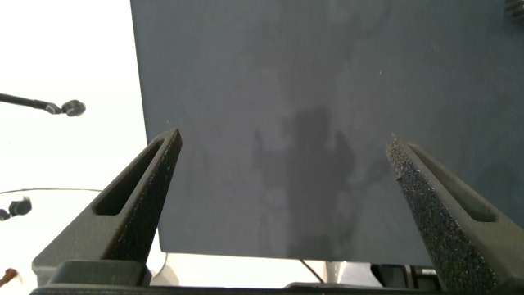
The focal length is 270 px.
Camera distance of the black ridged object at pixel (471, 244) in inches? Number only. 2.9
